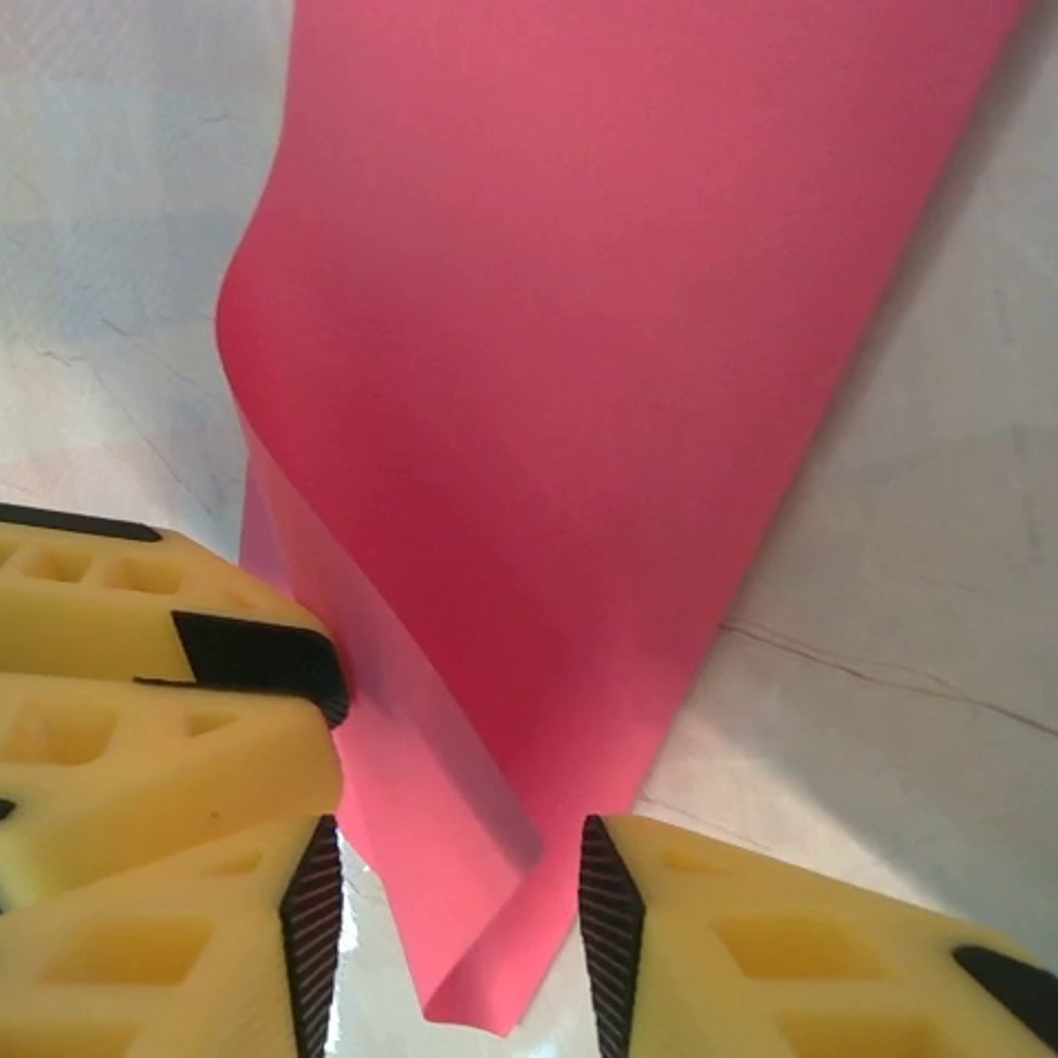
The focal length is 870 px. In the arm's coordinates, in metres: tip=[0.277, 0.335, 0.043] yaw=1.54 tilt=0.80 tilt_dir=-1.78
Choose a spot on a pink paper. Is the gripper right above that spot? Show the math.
Pink paper: pixel (571, 247)
Where the gripper would land: (625, 744)
Error right in the image ≈ -0.010 m
Error up in the image ≈ 0.062 m
Image right, in the arm's axes = (cos(yaw), sin(yaw)) = (cos(1.54), sin(1.54)) = (0.031, 1.000)
Image up, in the arm's axes = (-sin(yaw), cos(yaw)) = (-1.000, 0.031)
Move = error right × image right + error up × image up = -0.010 × (0.031, 1.000) + 0.062 × (-1.000, 0.031) = (-0.062, -0.008) m
New position = tip + move = (0.277, 0.335) + (-0.062, -0.008) = (0.215, 0.327) m
Length of the move = √((-0.062)² + (-0.008)²) = 0.063 m
Lined up (within 0.02 m)? 0.063 ≥ 0.02, so no
